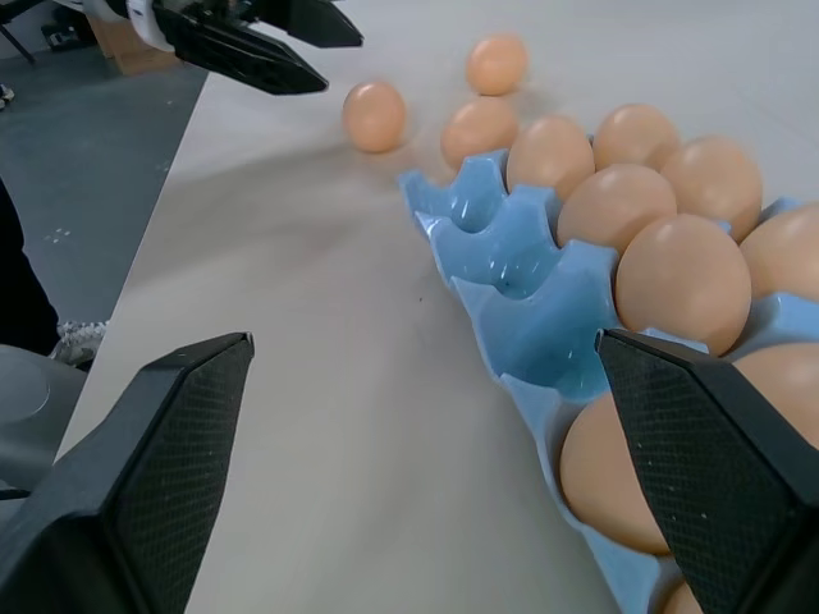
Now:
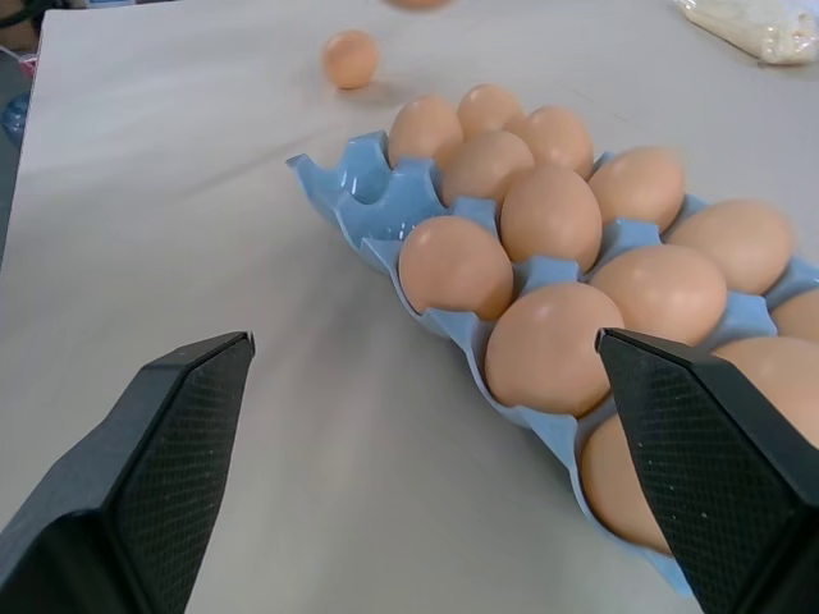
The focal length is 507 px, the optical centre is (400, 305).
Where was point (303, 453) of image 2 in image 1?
[344, 504]
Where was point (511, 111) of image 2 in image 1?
[662, 138]
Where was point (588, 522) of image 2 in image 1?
out of view
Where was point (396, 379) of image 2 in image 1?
[461, 439]
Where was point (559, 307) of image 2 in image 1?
hidden
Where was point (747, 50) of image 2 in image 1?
out of view
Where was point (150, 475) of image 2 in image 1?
on the gripper
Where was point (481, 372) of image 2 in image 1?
[551, 465]
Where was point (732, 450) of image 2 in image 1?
on the gripper
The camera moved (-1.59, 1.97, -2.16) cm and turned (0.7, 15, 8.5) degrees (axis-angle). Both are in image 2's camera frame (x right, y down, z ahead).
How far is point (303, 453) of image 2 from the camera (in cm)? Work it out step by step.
In image 1: (344, 504)
Lens distortion: small
With the camera's turn undone = (344, 504) rotated by (-0.7, -15, -8.5) degrees = (236, 540)
Shift in y = 540 − 453 = 87 px
Pixels from centre = 540 − 305 = 235 px
Depth = (focal length × move down − pixels from centre × move ahead) ÷ shift = (507 × 1.97 − 235 × (-2.16)) ÷ 87 = (998.79 − (-507.6)) ÷ 87 = 1506.39 ÷ 87 = 17.3 cm
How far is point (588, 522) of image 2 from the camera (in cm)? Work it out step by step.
In image 1: out of view, so can't triangulate
Depth ≈ 15.4 cm
